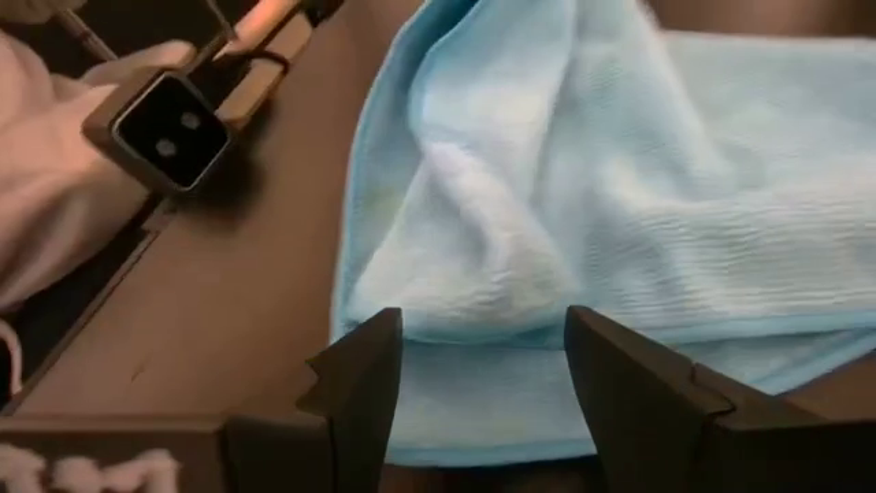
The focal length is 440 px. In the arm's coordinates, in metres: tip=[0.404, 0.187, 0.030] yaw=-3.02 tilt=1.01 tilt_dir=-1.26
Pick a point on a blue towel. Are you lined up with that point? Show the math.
Blue towel: pixel (609, 165)
Where the gripper would land if it went straight down: (495, 346)
Gap right in the image ≈ 0.043 m
Gap up in the image ≈ 0.059 m
Image right, in the arm's axes = (cos(yaw), sin(yaw)) = (cos(-3.02), sin(-3.02)) = (-0.993, -0.121)
Image up, in the arm's axes = (-sin(yaw), cos(yaw)) = (0.121, -0.993)
Move = gap right · image right + gap up · image up = 0.043 · (-0.993, -0.121) + 0.059 · (0.121, -0.993) = (-0.036, -0.064) m
Target = tip + move = (0.404, 0.187) + (-0.036, -0.064) = (0.368, 0.123) m
Distance to move = √((-0.036)² + (-0.064)²) = 0.073 m
Lined up (within 0.02 m)? 0.073 ≥ 0.02, so no
